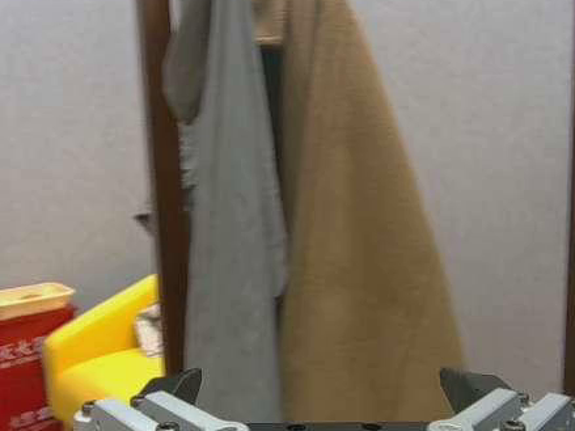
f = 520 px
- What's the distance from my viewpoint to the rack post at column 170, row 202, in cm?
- About 55.1 cm.
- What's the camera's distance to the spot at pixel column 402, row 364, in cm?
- About 42.8 cm.
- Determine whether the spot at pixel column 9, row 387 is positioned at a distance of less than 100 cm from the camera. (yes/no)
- No.
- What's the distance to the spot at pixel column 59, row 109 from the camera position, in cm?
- About 207.8 cm.
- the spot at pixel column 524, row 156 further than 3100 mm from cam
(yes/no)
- No.
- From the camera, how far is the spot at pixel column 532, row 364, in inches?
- About 69.5 in.
